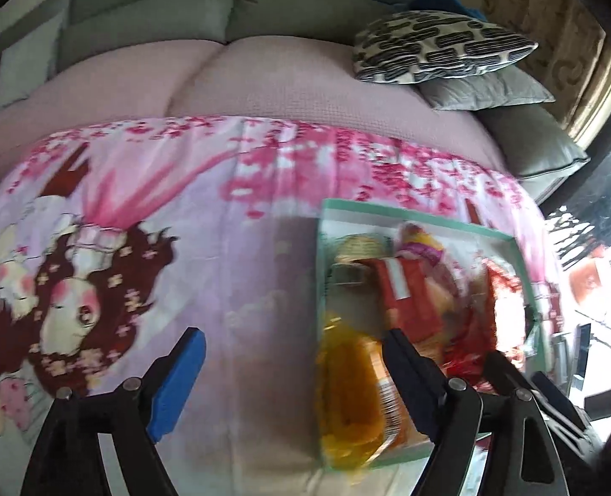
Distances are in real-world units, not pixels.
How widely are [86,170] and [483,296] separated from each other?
0.463 metres

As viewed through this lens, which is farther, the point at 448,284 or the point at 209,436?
the point at 448,284

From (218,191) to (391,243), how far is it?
0.184 meters

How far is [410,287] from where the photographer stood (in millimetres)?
182

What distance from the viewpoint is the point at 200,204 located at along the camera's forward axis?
248 mm

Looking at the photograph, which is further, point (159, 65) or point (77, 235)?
point (159, 65)

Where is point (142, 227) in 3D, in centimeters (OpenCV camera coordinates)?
(-16.1, -2.2, 22.2)

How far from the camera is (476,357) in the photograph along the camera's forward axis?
15.5 centimetres

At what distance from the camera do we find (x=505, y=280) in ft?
0.616

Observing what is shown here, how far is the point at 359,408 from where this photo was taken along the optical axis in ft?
0.443

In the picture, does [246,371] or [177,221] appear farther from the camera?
[177,221]

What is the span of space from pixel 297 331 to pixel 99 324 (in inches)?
7.01

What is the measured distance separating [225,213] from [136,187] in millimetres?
117

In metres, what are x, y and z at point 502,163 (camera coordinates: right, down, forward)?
(0.469, -0.207, 0.462)

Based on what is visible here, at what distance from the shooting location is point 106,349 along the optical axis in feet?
0.526

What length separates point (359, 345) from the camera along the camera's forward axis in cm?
14.8

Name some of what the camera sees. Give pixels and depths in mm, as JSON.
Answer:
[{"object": "yellow-orange packet", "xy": [349, 395], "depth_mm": 140}, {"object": "tray", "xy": [421, 217], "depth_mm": 260}]

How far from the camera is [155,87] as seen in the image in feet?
1.292
